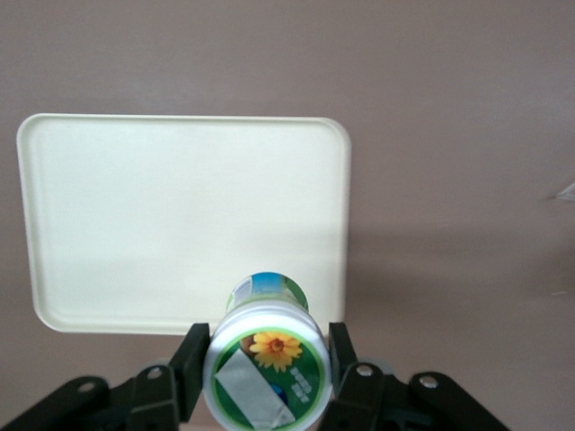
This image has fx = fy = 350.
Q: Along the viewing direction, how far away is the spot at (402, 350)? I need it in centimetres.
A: 44.9cm
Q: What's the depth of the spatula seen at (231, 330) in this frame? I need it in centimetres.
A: This photo doesn't show any spatula.
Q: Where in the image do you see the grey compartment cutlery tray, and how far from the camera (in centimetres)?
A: I don't see the grey compartment cutlery tray anywhere in the frame.
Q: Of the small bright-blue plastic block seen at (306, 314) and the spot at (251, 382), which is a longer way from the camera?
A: I can't spot any small bright-blue plastic block.
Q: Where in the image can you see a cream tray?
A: (179, 216)
